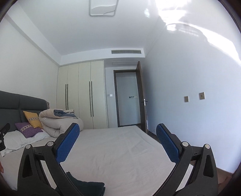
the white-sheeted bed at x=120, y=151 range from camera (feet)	3
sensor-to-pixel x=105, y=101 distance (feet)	9
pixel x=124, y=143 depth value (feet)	3
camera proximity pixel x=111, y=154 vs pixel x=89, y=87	pixel x=111, y=154
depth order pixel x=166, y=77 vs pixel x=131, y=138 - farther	pixel x=166, y=77
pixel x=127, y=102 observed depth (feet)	11
